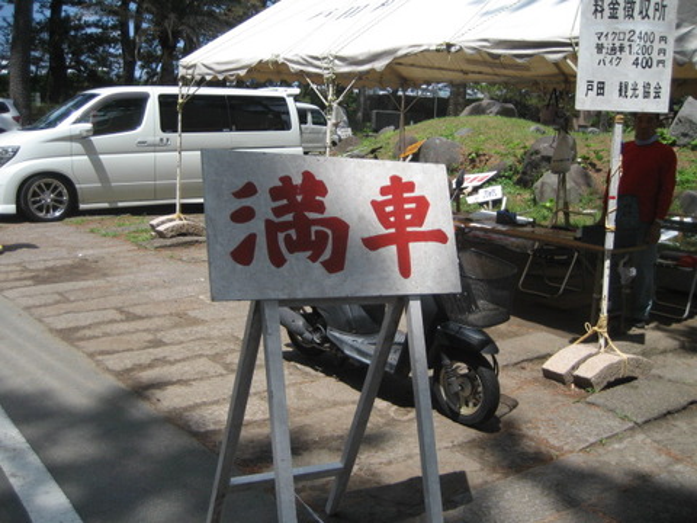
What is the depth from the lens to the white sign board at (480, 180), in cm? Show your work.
Opposite edges: (463, 177), (497, 173)
True size parallel to the image plane ≈ 38.6 cm
Size in the image = √((497 - 463)² + (177 - 173)²) = 34 px
Focal length ≈ 720 px
Depth = focal length · true size / size in the image = 720 · 38.6 / 34 = 817.4 cm
